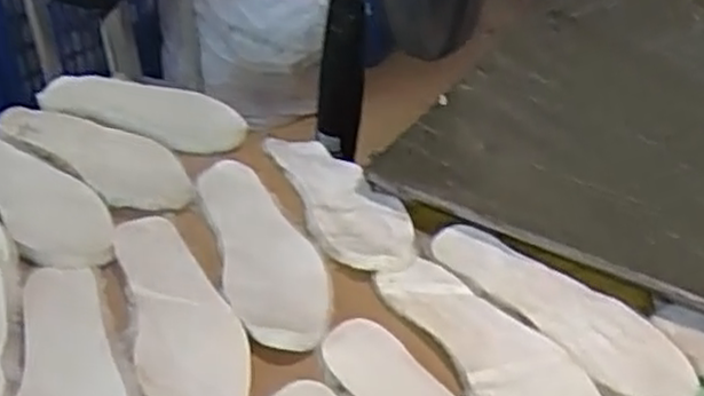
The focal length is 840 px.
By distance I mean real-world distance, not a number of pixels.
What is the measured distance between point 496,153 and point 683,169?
0.212 metres

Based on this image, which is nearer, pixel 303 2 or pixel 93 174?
pixel 93 174

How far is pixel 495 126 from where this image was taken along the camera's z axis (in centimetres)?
100.2

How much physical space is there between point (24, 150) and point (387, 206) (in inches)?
16.11

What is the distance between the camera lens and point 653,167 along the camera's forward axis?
36.16 inches

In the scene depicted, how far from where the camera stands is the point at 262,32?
1886 mm

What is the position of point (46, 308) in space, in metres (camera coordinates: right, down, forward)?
(-0.276, 0.100, 0.765)

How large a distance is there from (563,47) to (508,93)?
0.589 feet

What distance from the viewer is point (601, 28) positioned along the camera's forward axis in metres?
1.148

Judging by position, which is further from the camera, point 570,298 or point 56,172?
point 56,172

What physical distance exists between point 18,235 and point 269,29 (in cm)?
115.6

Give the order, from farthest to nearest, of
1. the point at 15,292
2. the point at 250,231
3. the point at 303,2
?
the point at 303,2 > the point at 250,231 > the point at 15,292

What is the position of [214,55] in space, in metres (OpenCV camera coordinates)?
(-0.333, -0.346, 2.041)

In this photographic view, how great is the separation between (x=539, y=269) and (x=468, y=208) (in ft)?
0.305

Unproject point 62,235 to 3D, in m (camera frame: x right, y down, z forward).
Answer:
(-0.283, 0.036, 0.826)

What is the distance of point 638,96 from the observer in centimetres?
104.0

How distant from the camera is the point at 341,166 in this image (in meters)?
0.930

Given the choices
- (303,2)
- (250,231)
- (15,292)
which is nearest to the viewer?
(15,292)

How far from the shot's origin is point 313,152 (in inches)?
37.87

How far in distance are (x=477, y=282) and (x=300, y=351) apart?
0.190 meters

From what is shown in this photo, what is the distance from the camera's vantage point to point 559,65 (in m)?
1.149

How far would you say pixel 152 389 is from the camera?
0.698 metres

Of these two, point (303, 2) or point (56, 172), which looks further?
point (303, 2)
